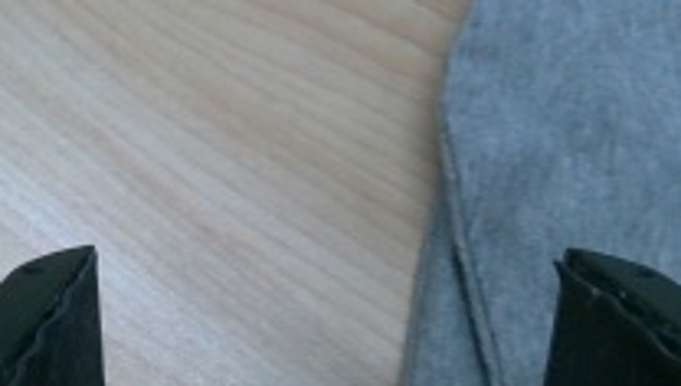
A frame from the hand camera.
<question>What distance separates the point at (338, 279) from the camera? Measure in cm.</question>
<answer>Roughly 14.7 cm.</answer>
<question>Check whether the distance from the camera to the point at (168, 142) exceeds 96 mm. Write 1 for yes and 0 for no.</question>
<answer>1</answer>
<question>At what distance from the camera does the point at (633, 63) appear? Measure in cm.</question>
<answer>The depth is 18.4 cm.</answer>
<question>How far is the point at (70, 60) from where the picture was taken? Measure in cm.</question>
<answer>The camera is 16.5 cm from the point at (70, 60).</answer>
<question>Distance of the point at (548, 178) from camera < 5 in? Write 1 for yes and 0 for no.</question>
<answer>0</answer>
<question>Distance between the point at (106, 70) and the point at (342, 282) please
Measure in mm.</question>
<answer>Roughly 75 mm in a straight line.</answer>
